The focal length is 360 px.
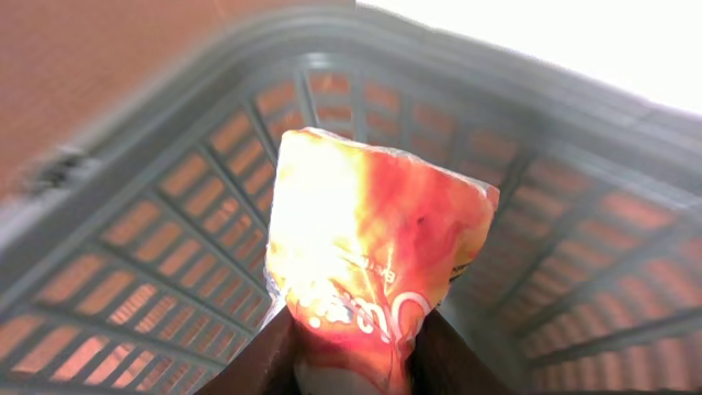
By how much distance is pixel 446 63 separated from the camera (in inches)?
7.23

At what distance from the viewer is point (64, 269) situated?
0.160 meters

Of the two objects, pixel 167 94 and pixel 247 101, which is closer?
pixel 167 94

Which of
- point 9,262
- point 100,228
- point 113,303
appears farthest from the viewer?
point 113,303

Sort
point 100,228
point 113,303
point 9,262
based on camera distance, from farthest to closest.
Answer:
point 113,303, point 100,228, point 9,262

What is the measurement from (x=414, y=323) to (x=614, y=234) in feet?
0.541

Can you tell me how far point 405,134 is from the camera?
224mm

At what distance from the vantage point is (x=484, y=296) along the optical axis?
30.6cm

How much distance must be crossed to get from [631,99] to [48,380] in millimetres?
317

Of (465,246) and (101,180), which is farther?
(101,180)

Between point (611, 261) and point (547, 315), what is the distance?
85 millimetres

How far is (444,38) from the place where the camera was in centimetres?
18.4

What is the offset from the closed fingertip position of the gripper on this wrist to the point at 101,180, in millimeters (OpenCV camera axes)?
(-110, -41, 61)

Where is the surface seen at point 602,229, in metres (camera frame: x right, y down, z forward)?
(0.131, 0.017, 0.186)

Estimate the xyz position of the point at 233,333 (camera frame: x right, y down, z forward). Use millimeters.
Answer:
(-104, 116, 306)

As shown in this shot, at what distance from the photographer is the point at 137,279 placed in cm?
19.7

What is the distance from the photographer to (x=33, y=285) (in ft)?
0.503

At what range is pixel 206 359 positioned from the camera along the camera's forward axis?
0.292 meters

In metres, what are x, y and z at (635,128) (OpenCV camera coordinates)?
(0.126, -0.031, 0.157)

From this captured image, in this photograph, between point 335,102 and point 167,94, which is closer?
point 167,94

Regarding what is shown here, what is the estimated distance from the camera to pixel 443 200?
76mm

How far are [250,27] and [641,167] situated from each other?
0.206 metres

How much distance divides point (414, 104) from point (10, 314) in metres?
0.216

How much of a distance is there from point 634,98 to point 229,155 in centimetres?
20.6

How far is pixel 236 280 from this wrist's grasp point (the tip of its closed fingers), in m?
0.202

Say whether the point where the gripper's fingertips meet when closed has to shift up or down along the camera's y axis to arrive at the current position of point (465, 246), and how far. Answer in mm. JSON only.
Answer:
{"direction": "up", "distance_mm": 23}

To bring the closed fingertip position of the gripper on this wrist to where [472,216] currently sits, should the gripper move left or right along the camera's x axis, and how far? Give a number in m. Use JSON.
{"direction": "right", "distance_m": 0.027}
